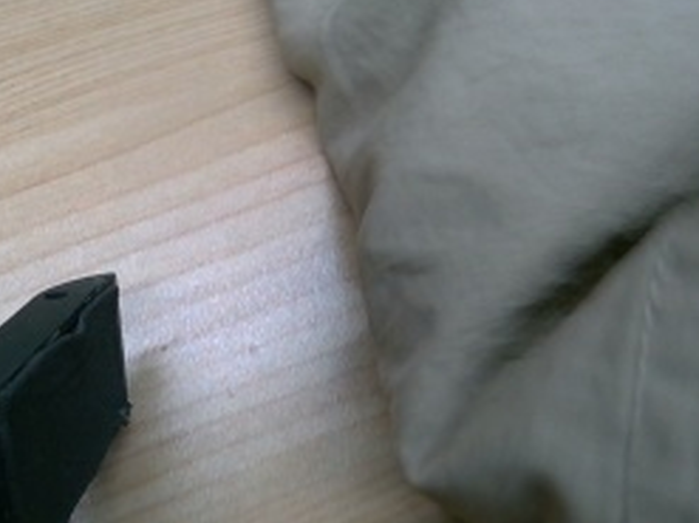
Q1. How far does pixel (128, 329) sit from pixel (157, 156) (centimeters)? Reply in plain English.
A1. Straight-line distance, pixel (157, 156) to pixel (128, 329): 3.8 cm.

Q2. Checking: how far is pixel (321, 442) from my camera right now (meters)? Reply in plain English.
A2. The estimated depth of pixel (321, 442) from the camera is 0.100 m.

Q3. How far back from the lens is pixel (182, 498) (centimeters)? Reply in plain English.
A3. The camera is separated from pixel (182, 498) by 9.4 cm.

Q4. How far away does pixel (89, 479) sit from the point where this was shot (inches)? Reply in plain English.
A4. From the viewpoint of this photo, pixel (89, 479) is 2.9 in away.

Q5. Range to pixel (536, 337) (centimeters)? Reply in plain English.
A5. In this image, the depth of pixel (536, 337) is roughly 9.4 cm.

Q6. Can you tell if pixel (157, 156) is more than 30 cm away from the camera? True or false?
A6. false

